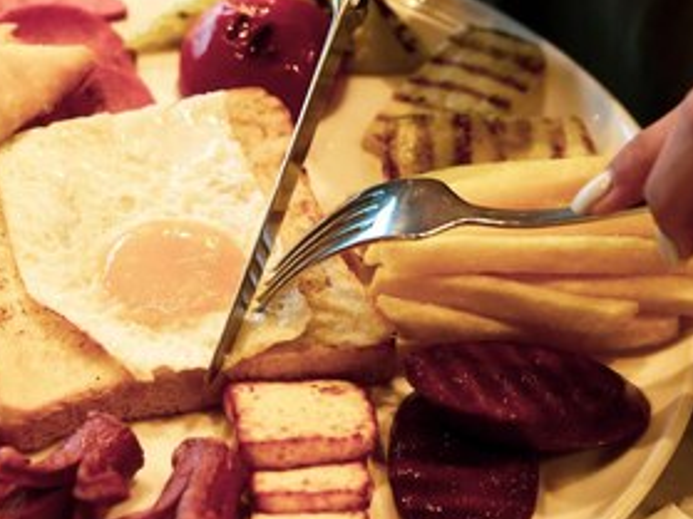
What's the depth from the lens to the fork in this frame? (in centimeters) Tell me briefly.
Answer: Looks like 70.7 cm.
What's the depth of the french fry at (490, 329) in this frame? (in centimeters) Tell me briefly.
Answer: Looks like 71.6 cm.
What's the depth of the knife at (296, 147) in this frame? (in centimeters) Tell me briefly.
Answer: Looks like 74.9 cm.
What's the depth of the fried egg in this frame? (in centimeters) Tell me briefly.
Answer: Looks like 74.6 cm.
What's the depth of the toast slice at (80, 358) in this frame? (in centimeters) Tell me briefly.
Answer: Looks like 71.1 cm.
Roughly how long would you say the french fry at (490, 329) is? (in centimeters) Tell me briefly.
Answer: Roughly 8.0 cm.
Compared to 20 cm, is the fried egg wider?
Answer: Nope.
